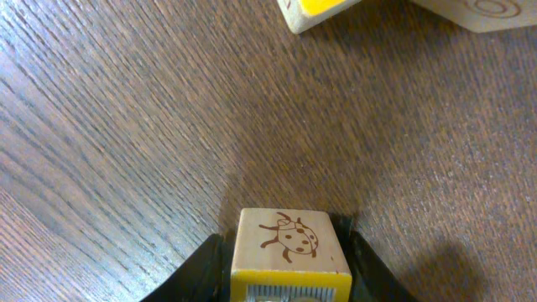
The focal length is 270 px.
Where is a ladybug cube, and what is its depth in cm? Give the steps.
Position in the image: (289, 267)
Edges: (234, 254), (343, 254)
Size in the image = 343 - 234 = 109 px
True size ≈ 3.0 cm
Distance = focal length * true size / size in the image = 270 * 3.0 / 109 = 7.4 cm
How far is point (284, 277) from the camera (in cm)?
6.8
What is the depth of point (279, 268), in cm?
6.8
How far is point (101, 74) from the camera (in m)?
0.082
